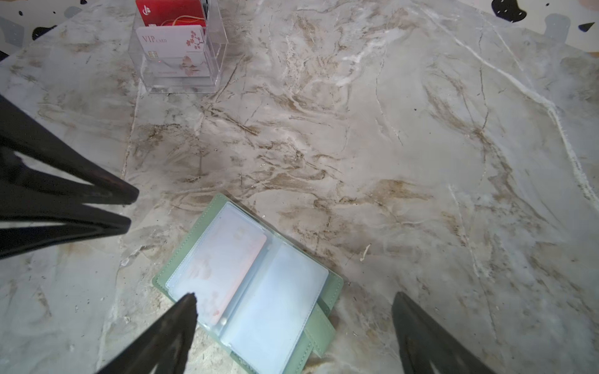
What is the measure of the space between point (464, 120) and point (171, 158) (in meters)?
0.362

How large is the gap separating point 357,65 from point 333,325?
300 mm

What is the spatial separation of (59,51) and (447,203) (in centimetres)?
61.0

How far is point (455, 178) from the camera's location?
0.230 meters

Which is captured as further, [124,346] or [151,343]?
[124,346]

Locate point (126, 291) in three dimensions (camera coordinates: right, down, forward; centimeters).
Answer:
(-16.8, 10.1, 21.0)

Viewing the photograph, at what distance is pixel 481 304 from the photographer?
0.617ft

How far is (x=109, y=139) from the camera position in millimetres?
278

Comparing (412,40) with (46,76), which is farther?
(46,76)

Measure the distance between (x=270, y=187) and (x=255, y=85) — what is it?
14.7 centimetres

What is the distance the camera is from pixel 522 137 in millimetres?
242

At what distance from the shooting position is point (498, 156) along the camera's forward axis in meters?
0.236

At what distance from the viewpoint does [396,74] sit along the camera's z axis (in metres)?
0.285

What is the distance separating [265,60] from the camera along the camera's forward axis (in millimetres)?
311

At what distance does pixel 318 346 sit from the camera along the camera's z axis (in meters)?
0.174

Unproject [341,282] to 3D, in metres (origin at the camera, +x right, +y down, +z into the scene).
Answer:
(0.043, 0.085, 0.196)

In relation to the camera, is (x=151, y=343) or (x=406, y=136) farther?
(x=406, y=136)
